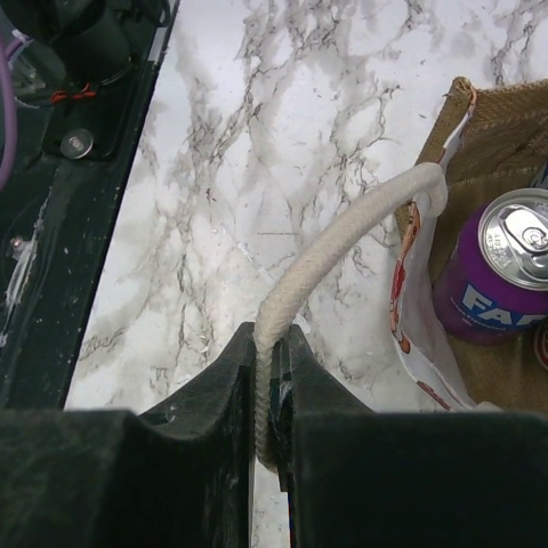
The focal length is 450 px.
left/right distance from the fingertips to the canvas bag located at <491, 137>
Answer in a sentence. Answer: Relative to the jaws, the side-to-side position of the canvas bag is 5.0 inches right.
Relative to my fingertips, how far to the side is the purple can located at <491, 293>? Answer in a sentence. Answer: The off-center distance of the purple can located at <491, 293> from the gripper centerline is 4.3 inches right.
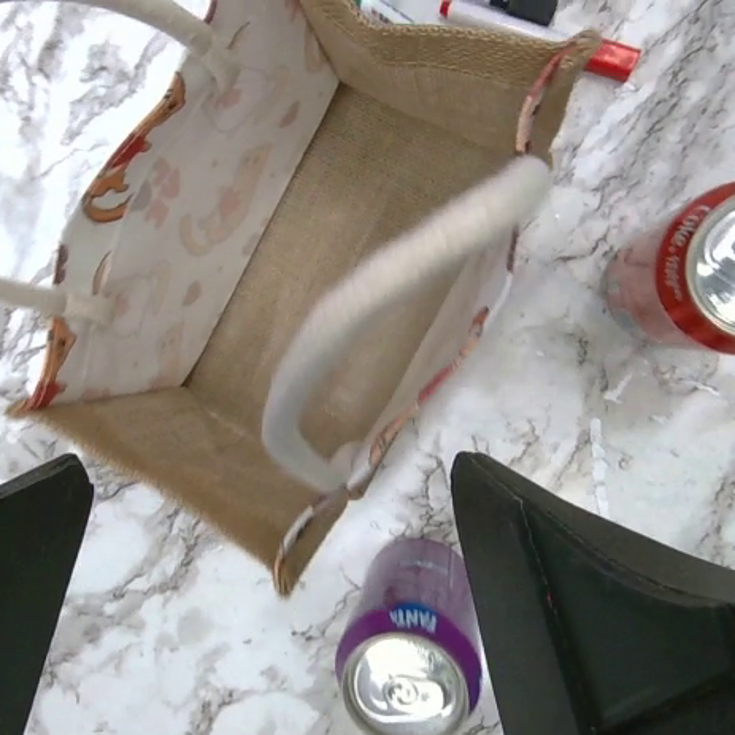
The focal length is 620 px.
left/right distance from the fingertips to the can located at <711, 278>
Answer in a sentence. Answer: Relative to the jaws, the side-to-side position of the can located at <711, 278> is 6.1 inches right.
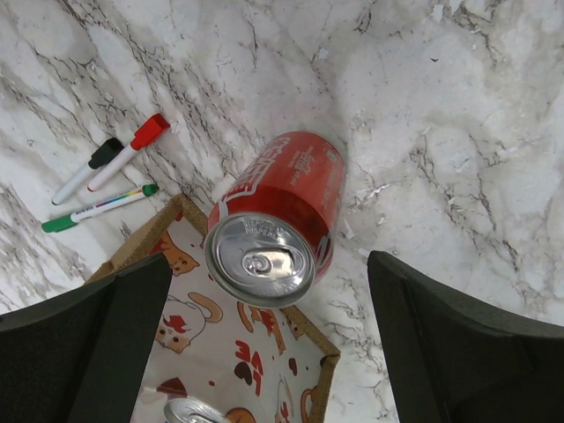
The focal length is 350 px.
left/right distance from the fingertips to the red beverage can
Answer in a sentence. Answer: Relative to the jaws, the side-to-side position of the red beverage can is 0.1 inches right.
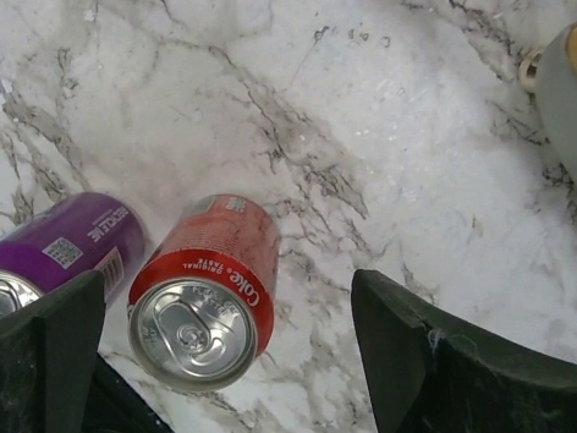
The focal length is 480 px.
left/right distance from the fingertips to the purple can located at <89, 233>
Answer in a sentence. Answer: Relative to the jaws, the side-to-side position of the purple can located at <89, 233> is 2.9 inches left.
